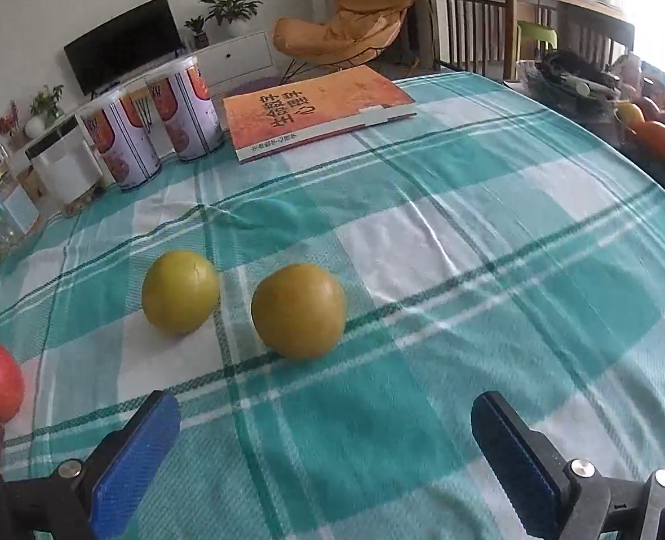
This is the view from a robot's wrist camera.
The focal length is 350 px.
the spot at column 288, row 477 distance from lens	14 cm
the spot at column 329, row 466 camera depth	14 cm
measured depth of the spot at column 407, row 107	35 cm
